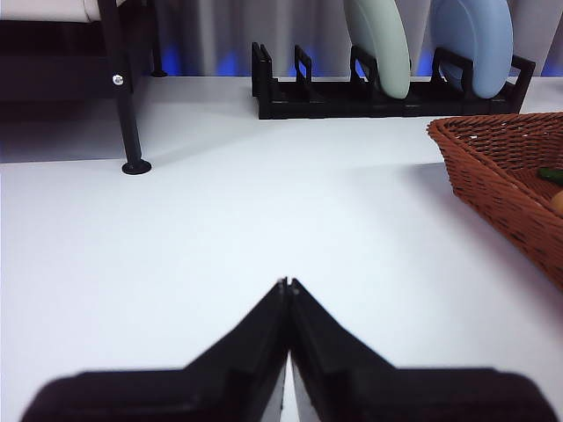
### Report the depth value at the spot at (93, 69).
348 mm.

### What's the z-distance of the spot at (119, 307) from the camera?
265 mm.

### Estimate the real-world distance between the spot at (537, 57) and the spot at (65, 127).
879 mm.

### Guess how far the spot at (65, 127) is from the lens.
497 mm.

### Pick the farther one: the spot at (537, 57) or the spot at (443, 227).
The spot at (537, 57).

### At what distance from the camera does the spot at (244, 18) appear?
703 mm.

